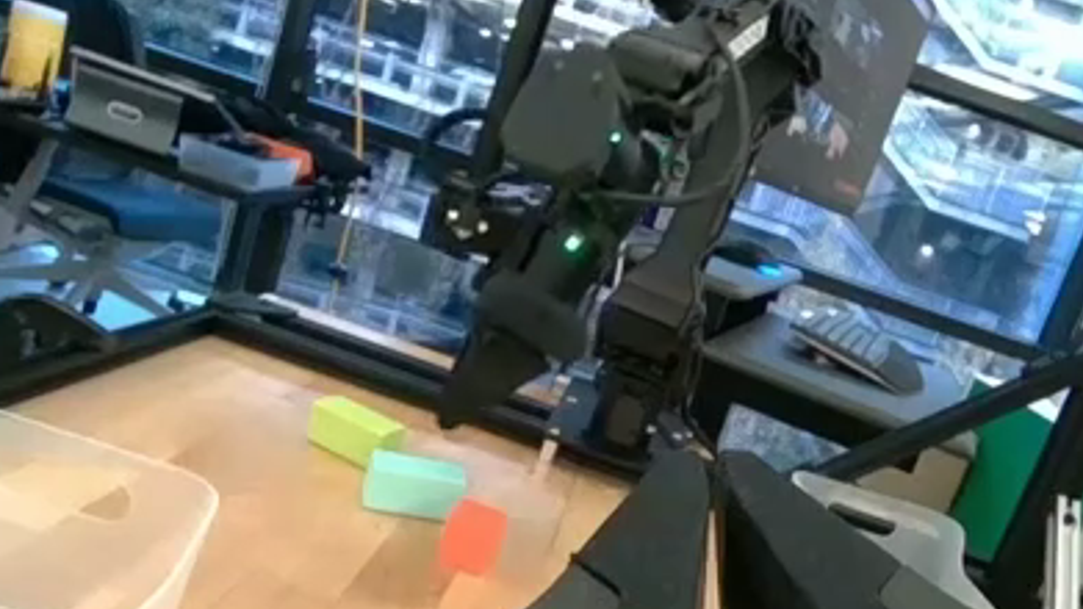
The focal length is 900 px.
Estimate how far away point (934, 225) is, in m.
3.51
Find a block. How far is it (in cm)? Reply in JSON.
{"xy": [355, 430], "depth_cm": 62.7}
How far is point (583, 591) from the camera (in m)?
0.07
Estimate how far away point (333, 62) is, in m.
3.53
